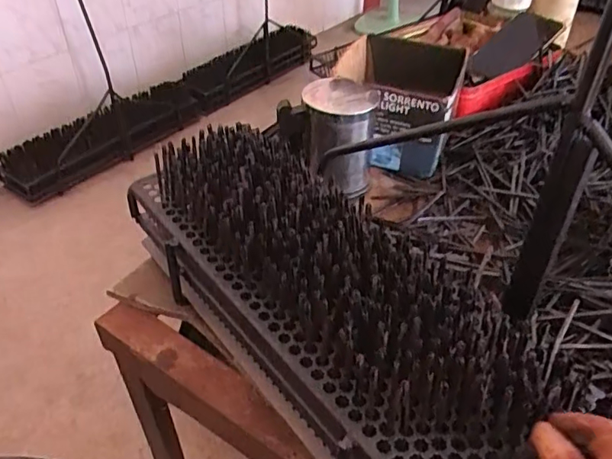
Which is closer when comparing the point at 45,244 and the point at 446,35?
the point at 446,35

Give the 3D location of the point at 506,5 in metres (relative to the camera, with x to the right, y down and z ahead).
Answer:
(0.319, -0.357, 0.863)

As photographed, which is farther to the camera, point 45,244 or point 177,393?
point 45,244

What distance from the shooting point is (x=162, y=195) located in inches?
18.93

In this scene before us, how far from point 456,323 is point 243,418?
192 millimetres

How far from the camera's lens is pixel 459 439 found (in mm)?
309

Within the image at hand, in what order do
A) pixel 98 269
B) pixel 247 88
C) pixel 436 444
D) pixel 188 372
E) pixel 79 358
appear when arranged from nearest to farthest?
1. pixel 436 444
2. pixel 188 372
3. pixel 79 358
4. pixel 98 269
5. pixel 247 88

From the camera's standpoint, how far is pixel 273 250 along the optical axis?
37.3 cm

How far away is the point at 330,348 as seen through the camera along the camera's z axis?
1.137ft

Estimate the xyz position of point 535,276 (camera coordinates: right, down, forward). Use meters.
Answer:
(0.142, 0.029, 0.337)

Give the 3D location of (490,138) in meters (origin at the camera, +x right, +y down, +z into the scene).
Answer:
(0.229, -0.113, 0.674)

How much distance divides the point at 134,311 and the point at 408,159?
35.0 cm

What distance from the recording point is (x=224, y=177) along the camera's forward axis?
438mm

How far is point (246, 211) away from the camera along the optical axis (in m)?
0.41

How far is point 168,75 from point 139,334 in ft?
5.21

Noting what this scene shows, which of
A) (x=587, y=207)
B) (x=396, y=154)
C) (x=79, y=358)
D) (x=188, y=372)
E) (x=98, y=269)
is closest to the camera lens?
(x=188, y=372)

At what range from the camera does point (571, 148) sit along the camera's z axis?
290 mm

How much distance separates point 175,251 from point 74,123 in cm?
128.8

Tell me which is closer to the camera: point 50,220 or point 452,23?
point 452,23

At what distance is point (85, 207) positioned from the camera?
147.8 centimetres

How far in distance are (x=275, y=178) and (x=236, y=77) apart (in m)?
1.67

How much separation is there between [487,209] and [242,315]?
1.124 feet

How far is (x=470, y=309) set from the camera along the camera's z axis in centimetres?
33.4
